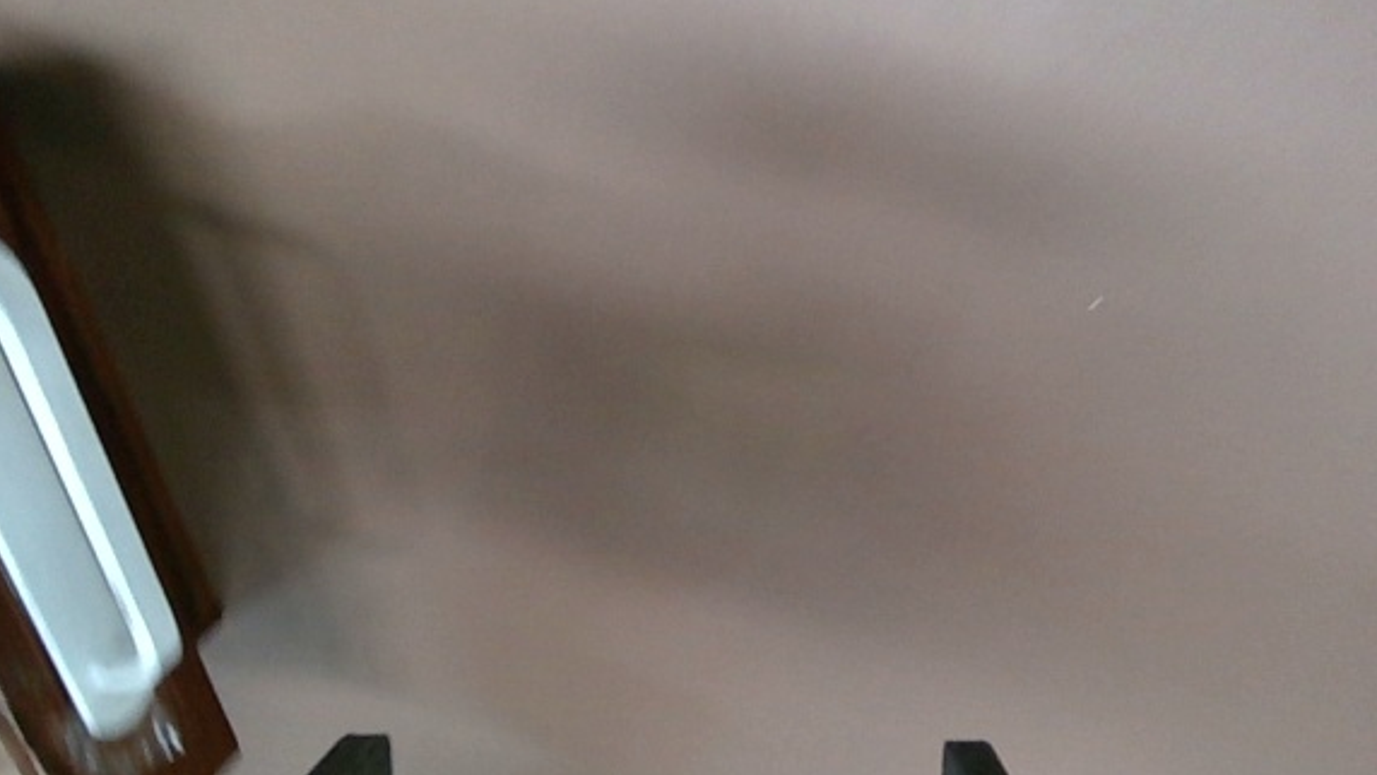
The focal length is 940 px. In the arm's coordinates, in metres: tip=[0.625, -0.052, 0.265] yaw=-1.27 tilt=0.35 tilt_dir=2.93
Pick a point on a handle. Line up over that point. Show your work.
Handle: pixel (44, 506)
Going straight down, the gripper lands at: (806, 245)
Offset right in the image ≈ -0.266 m
Offset up in the image ≈ -0.064 m
Image right, in the arm's axes = (cos(yaw), sin(yaw)) = (cos(-1.27), sin(-1.27)) = (0.296, -0.955)
Image up, in the arm's axes = (-sin(yaw), cos(yaw)) = (0.955, 0.296)
Move = offset right * image right + offset up * image up = -0.266 * (0.296, -0.955) + (-0.064) * (0.955, 0.296) = (-0.140, 0.235) m
Target = tip + move = (0.625, -0.052) + (-0.140, 0.235) = (0.485, 0.183) m
Distance to move = sqrt((-0.140)^2 + 0.235^2) = 0.274 m
Lined up before moving (within 0.02 m)? 0.274 >= 0.02, so no
